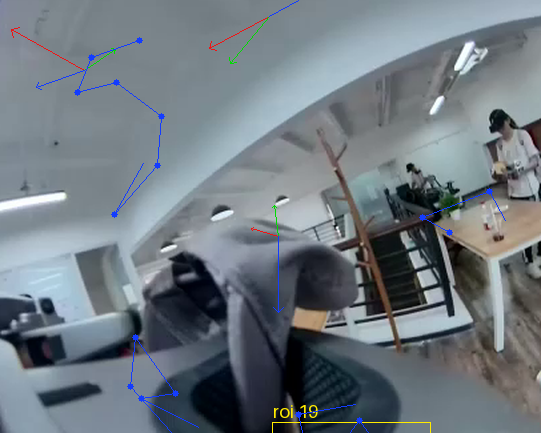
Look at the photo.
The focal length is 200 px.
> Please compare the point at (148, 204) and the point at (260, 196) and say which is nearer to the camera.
The point at (148, 204)
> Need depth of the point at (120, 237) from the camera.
3.68 m
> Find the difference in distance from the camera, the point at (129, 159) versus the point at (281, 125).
1.18 m
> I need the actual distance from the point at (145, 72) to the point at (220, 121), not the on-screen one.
1.08 m
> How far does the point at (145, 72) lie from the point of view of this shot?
1.86 m
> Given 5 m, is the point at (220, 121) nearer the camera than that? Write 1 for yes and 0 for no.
1
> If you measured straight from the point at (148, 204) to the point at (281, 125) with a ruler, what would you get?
2.66 m
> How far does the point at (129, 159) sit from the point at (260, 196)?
5.29 m
